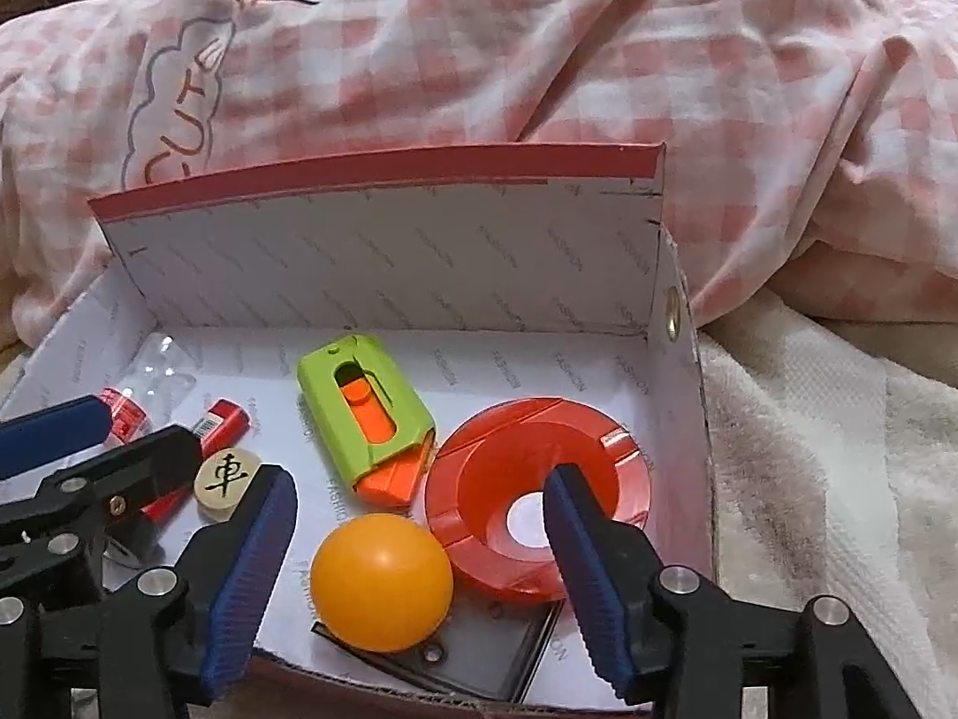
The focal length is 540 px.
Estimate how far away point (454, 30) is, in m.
0.213
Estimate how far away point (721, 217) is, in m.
0.190
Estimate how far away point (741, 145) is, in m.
0.179
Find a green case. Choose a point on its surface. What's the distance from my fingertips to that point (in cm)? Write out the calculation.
Where the fingertips would meet: at (427, 485), depth ≈ 12.9 cm
Green case: at (355, 457), depth ≈ 18.6 cm
Ahead = object depth - fingertip depth = 18.6 - 12.9 = 5.7 cm
Right of the fingertips ≈ -2.5 cm
Down from the fingertips ≈ 0.6 cm
Distance = sqrt(ahead^2 + right^2 + down^2) = sqrt(5.7^2 + (-2.5)^2 + 0.6^2) = 6.3 cm
